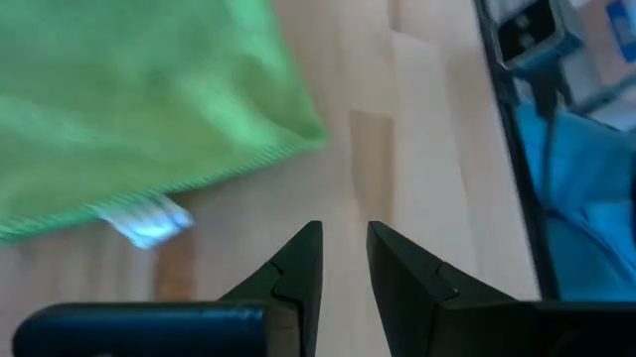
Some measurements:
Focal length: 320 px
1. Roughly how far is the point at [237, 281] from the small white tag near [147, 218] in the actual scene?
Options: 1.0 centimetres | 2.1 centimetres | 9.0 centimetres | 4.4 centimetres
4.4 centimetres
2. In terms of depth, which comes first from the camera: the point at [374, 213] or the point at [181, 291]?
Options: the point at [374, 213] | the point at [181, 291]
the point at [181, 291]
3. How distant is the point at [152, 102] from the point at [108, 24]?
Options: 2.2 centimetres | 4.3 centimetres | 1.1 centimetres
4.3 centimetres
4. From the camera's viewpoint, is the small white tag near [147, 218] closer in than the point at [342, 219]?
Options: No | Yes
Yes
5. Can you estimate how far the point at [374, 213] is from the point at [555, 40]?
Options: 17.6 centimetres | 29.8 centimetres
17.6 centimetres
